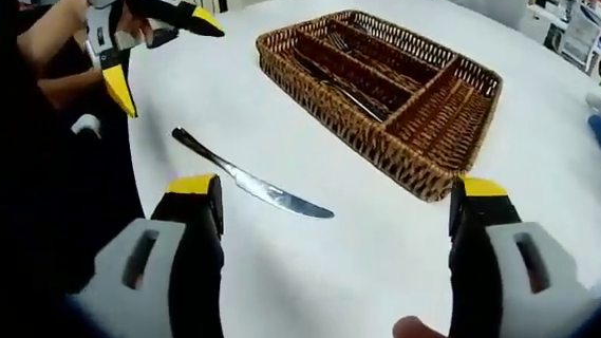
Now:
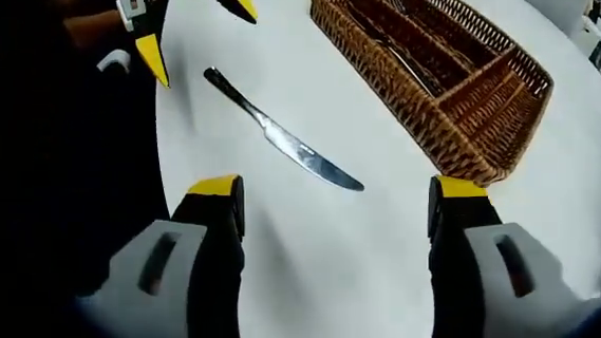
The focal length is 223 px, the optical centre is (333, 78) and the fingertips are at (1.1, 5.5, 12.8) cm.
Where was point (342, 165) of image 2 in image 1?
[310, 199]
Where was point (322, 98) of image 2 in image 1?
[281, 143]
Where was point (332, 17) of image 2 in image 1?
[279, 67]
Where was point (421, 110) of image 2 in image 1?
[371, 136]
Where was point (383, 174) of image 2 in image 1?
[350, 199]
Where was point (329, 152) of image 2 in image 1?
[295, 190]
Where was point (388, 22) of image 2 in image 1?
[331, 62]
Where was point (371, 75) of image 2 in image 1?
[322, 114]
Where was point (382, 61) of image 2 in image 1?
[328, 100]
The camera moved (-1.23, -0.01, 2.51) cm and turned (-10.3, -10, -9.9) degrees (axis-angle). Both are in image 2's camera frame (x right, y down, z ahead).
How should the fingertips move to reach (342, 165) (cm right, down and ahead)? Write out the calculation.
In image 1: (310, 199)
Lens distortion: too large to triangulate
Depth ≈ 18.6 cm
Right of the camera ≈ 0.8 cm
Down from the camera ≈ 7.7 cm
From the fingertips = (right, down, depth) − fingertips = (0.8, 7.7, 18.6) − (1.1, 5.5, 12.8) = (-0.3, 2.2, 5.8) cm
Between the fingers? no
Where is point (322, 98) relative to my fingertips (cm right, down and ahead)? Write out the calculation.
In image 1: (281, 143)
Lens distortion: small
With the camera's turn undone = (281, 143) rotated by (10.3, 10, 9.9) degrees = (315, 94)
Parallax in x = 315 − 322 = -7 px, too small to triangulate
Depth ≈ 23.8 cm
Right of the camera = (x − centre x) × depth / focal length = (322 − 333) × 23.8 / 223 = -1.2 cm
Down from the camera = (y − centre y) × depth / focal length = (98 − 78) × 23.8 / 223 = 2.1 cm
From the fingertips = (right, down, depth) − fingertips = (-1.2, 2.1, 23.8) − (1.1, 5.5, 12.8) = (-2.3, -3.4, 11.0) cm
Between the fingers? no
